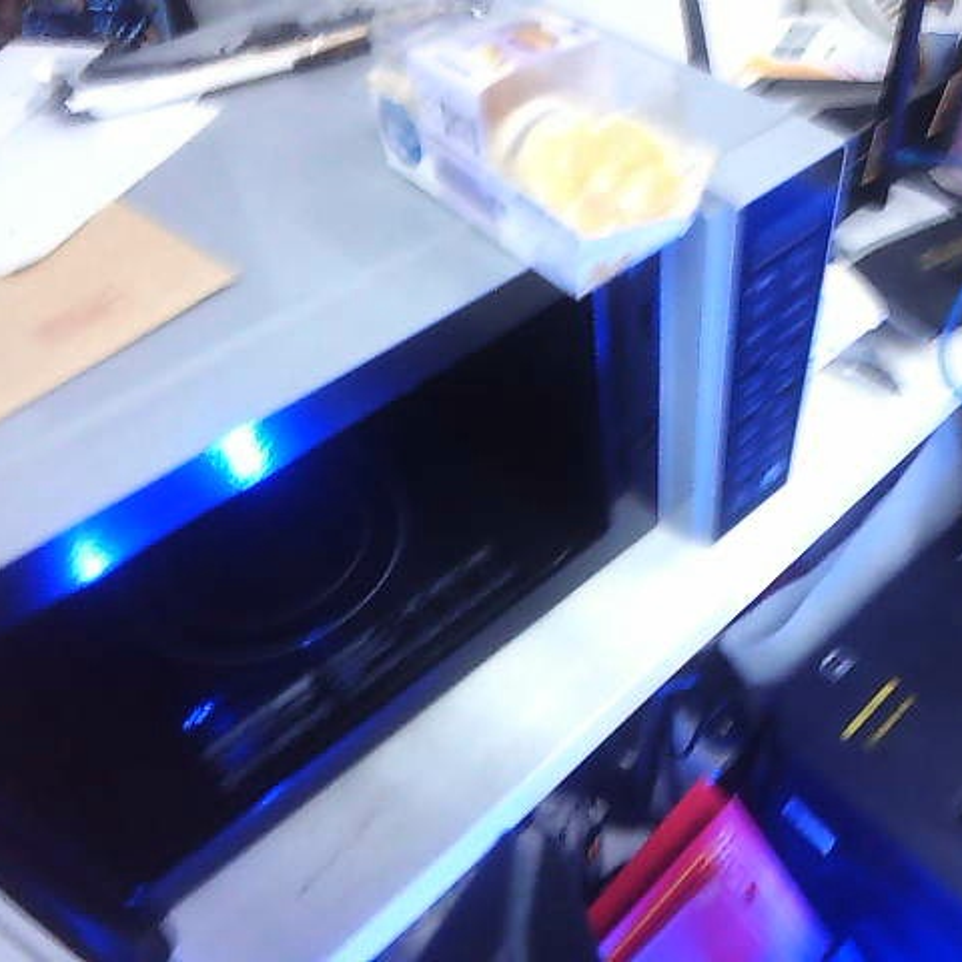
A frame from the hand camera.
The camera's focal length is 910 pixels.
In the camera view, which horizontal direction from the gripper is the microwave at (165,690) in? left
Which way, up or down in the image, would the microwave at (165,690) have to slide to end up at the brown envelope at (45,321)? up
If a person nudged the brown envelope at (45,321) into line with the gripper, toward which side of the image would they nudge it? right
